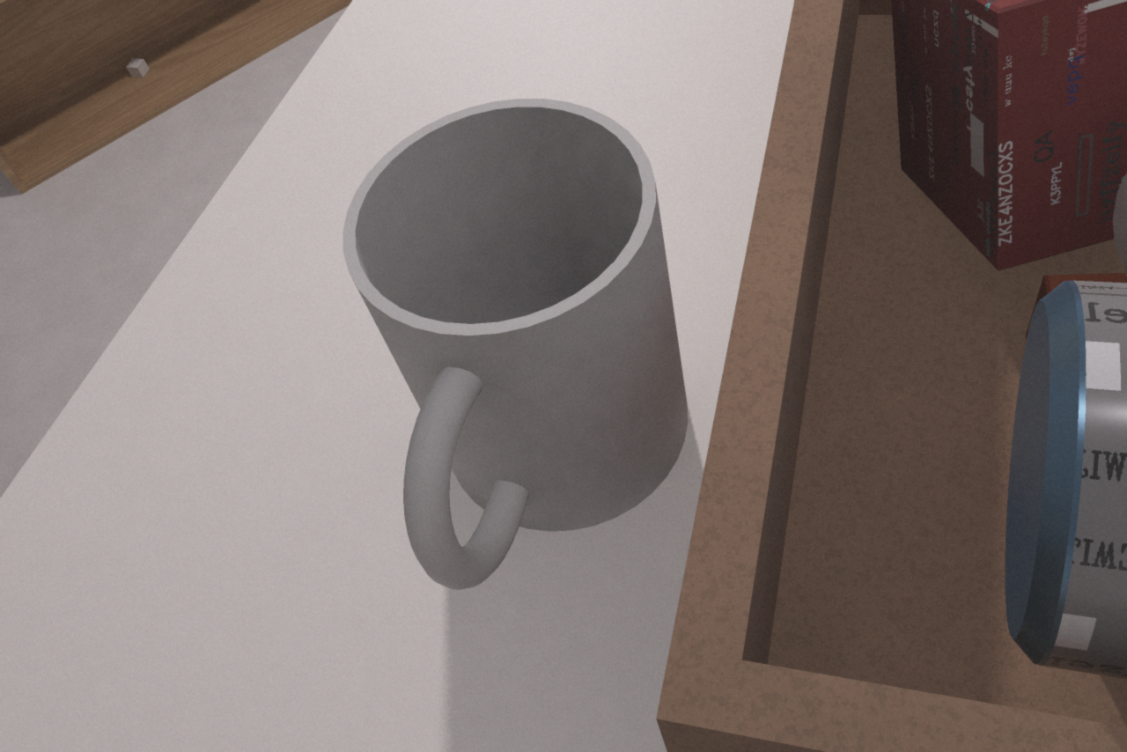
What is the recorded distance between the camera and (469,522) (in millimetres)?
297

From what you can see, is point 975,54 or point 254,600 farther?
point 254,600

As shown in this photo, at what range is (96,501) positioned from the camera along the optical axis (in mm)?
325

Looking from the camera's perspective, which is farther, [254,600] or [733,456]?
[254,600]

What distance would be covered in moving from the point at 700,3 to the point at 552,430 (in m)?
0.235

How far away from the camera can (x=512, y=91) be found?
40.2 cm

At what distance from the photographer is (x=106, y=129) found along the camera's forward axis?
1.667 m

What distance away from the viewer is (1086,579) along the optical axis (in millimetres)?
172

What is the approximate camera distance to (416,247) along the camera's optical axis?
10.80 inches

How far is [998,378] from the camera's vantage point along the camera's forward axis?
291 mm

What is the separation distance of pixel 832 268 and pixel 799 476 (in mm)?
74

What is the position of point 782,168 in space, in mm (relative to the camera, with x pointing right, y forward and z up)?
(52, 252, 50)

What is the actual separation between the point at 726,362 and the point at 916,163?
141 millimetres

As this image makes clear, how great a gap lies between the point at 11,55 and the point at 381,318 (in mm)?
1710

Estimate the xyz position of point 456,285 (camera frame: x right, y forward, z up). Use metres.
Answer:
(-0.030, 0.296, 0.025)

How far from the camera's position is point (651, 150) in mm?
370

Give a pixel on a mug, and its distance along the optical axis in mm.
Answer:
(541,377), 231 mm

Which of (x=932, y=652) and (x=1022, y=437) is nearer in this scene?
(x=1022, y=437)
